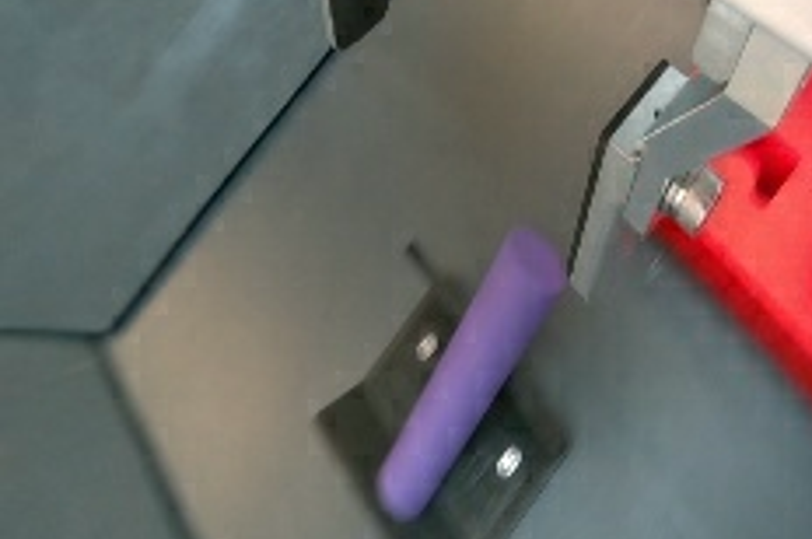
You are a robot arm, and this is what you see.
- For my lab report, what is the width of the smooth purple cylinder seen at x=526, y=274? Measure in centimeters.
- 3.2 centimeters
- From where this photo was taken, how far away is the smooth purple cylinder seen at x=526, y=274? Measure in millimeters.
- 248 millimeters
